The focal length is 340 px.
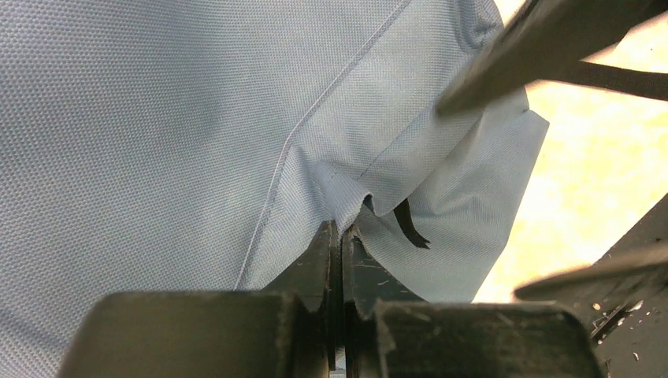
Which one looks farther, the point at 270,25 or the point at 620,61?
the point at 620,61

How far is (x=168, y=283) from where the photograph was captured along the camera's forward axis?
5.09 inches

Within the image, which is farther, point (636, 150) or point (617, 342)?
point (636, 150)

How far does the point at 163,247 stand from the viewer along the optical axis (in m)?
0.129

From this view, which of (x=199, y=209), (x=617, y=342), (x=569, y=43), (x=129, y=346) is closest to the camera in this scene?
(x=129, y=346)

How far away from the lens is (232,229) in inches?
5.80

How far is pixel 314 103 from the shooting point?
169 millimetres

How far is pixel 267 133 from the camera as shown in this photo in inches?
6.33

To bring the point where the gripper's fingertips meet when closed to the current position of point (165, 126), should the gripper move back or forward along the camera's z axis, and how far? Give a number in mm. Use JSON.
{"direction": "back", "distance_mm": 20}

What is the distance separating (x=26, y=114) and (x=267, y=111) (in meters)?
0.085

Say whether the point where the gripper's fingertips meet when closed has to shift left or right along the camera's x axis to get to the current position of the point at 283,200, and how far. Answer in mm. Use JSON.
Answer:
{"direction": "left", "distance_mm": 26}

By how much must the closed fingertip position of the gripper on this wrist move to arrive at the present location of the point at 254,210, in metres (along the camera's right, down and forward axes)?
(-0.039, -0.010, 0.005)

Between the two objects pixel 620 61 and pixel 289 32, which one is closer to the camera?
pixel 289 32

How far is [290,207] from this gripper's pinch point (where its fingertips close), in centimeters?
2.6

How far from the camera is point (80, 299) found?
0.363ft

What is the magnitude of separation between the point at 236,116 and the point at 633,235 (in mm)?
341

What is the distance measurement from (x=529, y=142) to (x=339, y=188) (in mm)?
173

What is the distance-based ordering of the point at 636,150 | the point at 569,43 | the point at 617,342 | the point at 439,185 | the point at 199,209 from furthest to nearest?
the point at 636,150, the point at 617,342, the point at 439,185, the point at 199,209, the point at 569,43

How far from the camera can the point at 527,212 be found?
319mm

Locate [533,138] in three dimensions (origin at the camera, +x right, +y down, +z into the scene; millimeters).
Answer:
(144, -37, 250)

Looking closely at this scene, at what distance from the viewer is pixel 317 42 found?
161mm

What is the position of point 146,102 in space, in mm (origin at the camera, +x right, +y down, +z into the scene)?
(-70, -31, 122)

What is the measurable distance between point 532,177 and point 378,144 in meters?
0.226

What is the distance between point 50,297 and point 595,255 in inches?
14.58

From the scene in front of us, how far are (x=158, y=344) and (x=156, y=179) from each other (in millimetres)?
113

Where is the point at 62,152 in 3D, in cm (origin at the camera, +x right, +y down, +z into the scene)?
(-8.7, -1.2, 10.6)

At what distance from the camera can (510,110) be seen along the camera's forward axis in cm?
23.4
